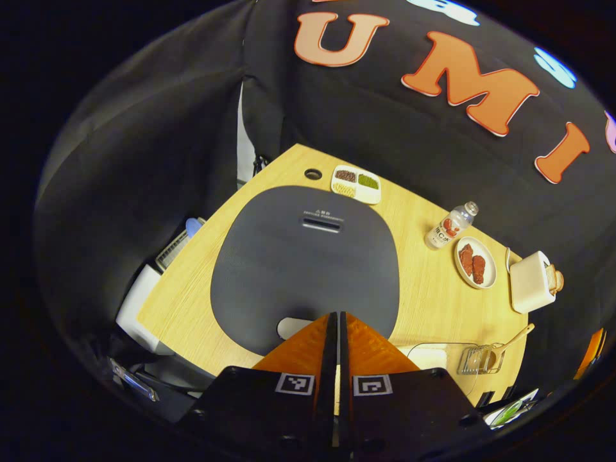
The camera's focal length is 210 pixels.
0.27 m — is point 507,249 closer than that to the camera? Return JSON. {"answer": false}
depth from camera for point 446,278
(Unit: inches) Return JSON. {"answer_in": 17.5}
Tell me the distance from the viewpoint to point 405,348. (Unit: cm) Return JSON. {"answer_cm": 32.6}
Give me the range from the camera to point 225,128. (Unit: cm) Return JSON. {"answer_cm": 83.7}
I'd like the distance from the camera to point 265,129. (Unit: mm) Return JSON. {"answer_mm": 908}
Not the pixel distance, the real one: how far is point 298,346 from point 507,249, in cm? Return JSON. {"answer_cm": 94.1}
